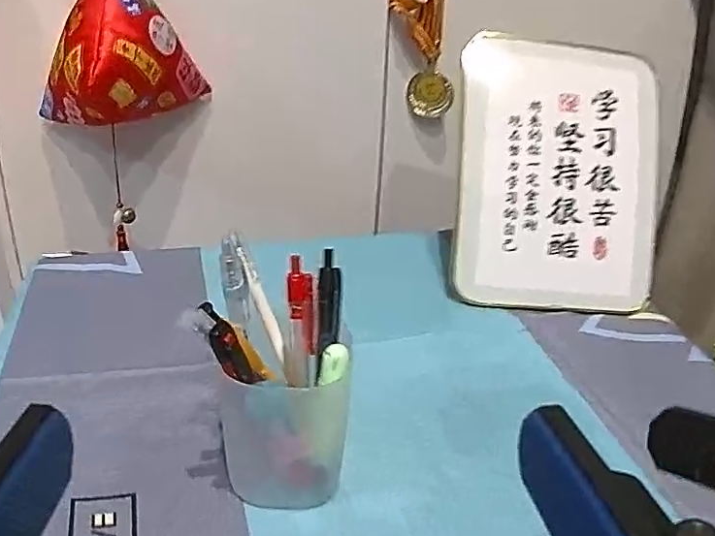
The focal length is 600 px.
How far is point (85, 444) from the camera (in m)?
0.349
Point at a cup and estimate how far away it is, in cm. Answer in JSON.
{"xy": [286, 435], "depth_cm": 28.6}
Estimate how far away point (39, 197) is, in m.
0.753
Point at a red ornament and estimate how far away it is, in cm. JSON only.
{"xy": [118, 63], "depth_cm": 55.7}
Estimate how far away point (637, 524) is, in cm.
7.3
